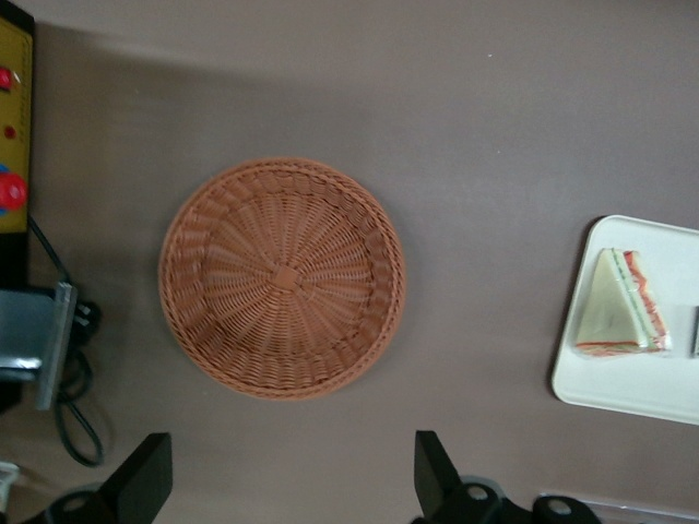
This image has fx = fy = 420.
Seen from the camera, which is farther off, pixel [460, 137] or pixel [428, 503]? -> pixel [460, 137]
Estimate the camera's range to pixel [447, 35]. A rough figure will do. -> 21 inches
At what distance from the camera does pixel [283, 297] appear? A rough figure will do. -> 21 inches
